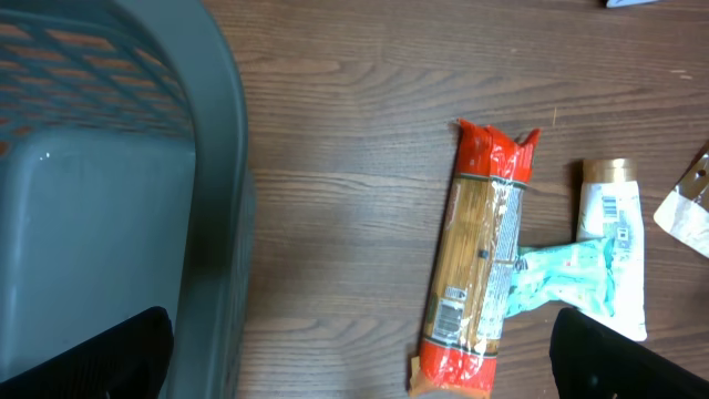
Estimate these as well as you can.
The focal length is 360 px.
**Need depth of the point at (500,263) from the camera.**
0.362 m

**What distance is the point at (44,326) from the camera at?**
0.349 m

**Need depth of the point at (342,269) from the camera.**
0.401 m

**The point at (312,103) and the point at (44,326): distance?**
0.349 m

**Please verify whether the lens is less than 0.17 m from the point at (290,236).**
no

